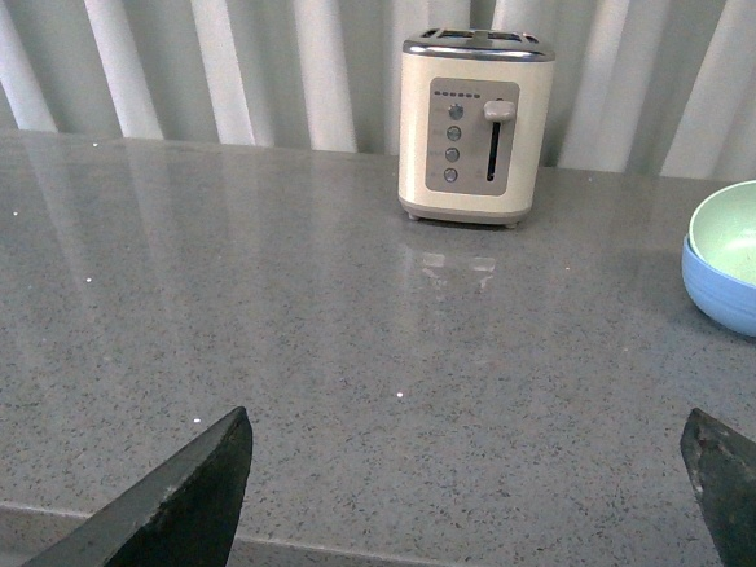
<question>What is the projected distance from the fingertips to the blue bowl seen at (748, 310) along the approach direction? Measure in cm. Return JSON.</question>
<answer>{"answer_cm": 24.4}</answer>
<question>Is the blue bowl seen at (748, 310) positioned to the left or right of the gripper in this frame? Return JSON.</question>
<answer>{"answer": "right"}</answer>
